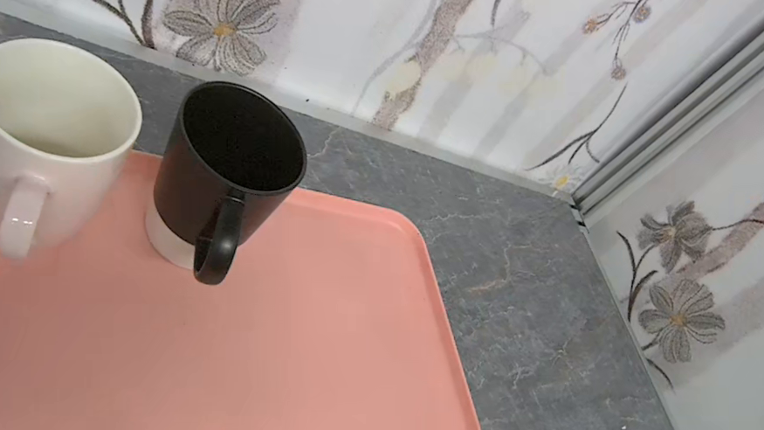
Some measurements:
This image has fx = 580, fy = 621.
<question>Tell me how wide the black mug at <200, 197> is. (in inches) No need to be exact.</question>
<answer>3 in</answer>
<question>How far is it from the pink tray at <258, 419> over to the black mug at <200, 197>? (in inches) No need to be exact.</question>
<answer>6 in</answer>
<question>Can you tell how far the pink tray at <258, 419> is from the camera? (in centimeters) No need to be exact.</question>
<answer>38 cm</answer>
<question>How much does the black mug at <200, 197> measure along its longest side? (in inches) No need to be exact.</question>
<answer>5 in</answer>
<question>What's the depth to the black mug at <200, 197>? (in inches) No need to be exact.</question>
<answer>14 in</answer>
